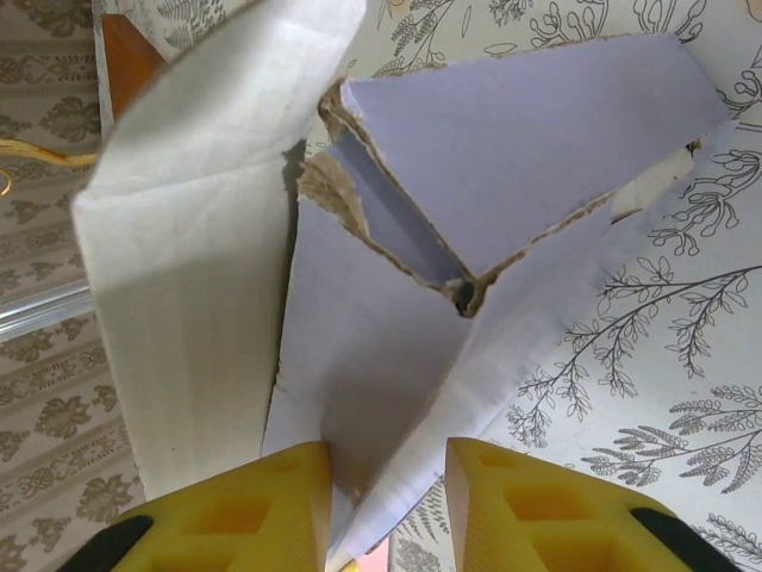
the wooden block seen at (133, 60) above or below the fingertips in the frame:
Above.
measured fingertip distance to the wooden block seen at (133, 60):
41 centimetres.
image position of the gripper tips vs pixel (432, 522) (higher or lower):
Higher.
